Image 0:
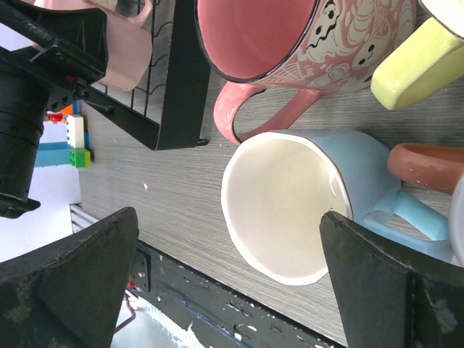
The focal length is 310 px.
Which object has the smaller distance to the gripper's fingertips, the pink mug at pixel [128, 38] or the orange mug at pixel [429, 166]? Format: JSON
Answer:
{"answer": "orange mug"}
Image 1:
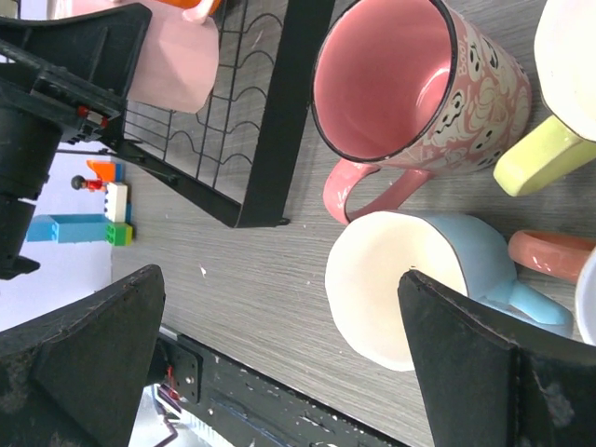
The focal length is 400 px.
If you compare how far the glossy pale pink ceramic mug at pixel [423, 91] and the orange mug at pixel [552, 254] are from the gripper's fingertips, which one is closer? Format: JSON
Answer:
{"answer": "orange mug"}
